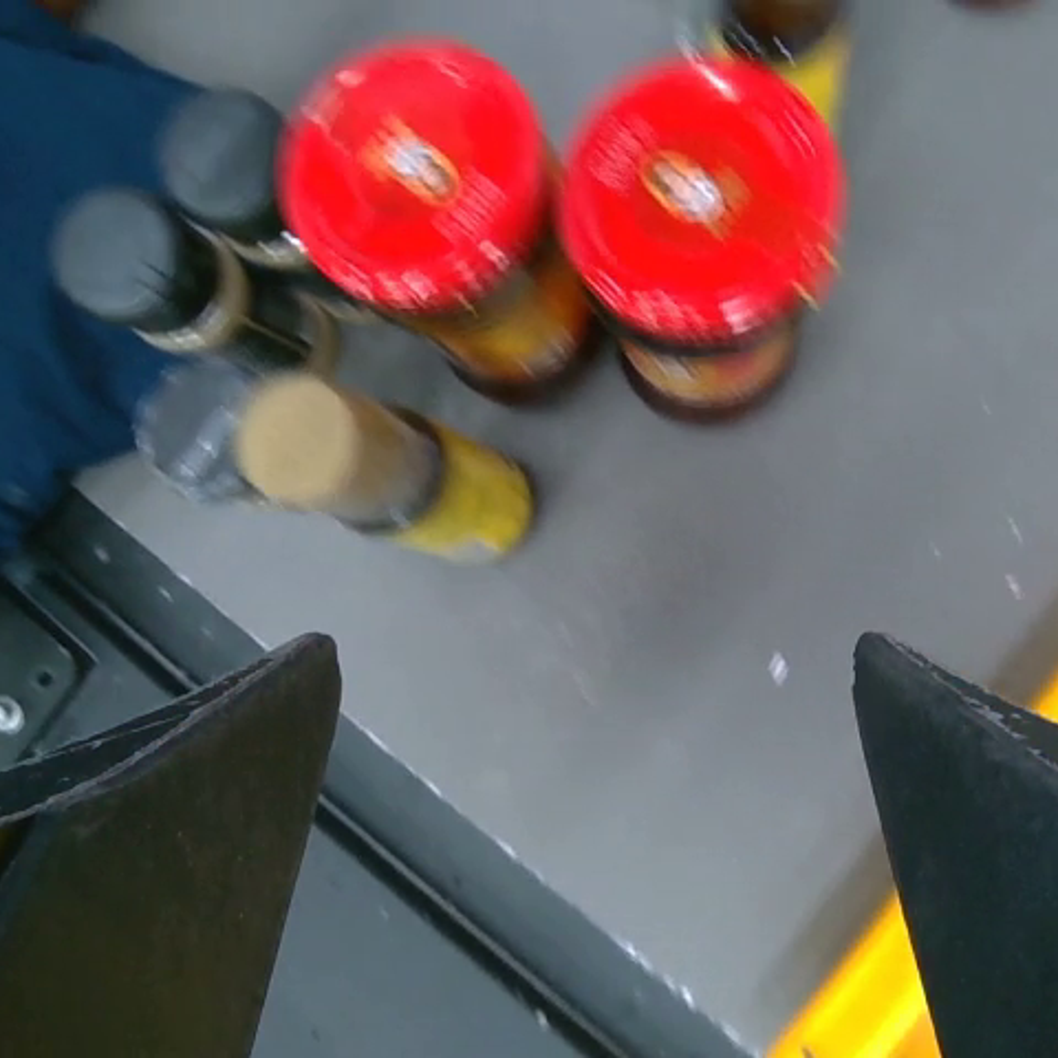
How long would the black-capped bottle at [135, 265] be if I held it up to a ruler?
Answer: 108 millimeters.
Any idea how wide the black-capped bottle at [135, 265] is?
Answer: 39 millimeters.
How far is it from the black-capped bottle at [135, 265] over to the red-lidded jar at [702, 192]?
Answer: 166 millimeters.
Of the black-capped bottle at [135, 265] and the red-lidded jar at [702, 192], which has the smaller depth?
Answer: The red-lidded jar.
